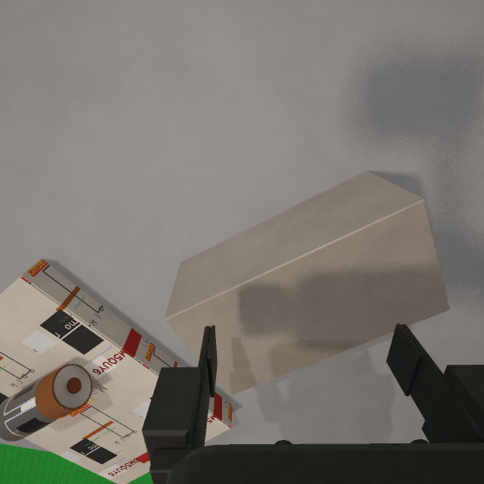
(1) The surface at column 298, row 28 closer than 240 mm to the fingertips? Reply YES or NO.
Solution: YES
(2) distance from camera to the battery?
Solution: ~196 mm
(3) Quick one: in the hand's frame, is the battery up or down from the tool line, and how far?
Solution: 86 mm down
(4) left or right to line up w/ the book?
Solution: left
